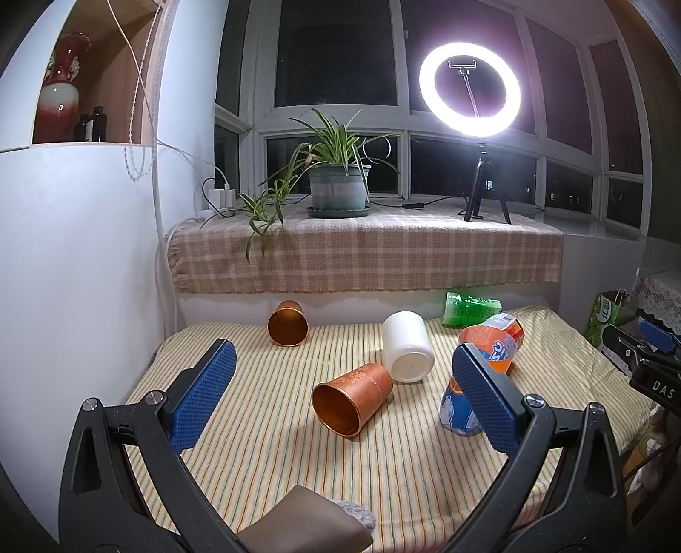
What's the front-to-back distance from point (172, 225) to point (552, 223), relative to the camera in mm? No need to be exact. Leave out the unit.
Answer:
681
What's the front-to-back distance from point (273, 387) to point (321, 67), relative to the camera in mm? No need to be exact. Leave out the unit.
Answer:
633
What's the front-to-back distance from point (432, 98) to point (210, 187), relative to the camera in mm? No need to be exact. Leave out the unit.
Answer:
139
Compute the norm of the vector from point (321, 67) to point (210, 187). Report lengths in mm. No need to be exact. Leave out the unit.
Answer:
849
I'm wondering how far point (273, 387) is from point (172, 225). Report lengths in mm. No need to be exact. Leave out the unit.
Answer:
422
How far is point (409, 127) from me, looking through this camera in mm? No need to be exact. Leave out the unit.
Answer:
1059
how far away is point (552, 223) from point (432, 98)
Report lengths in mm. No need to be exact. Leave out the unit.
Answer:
1260
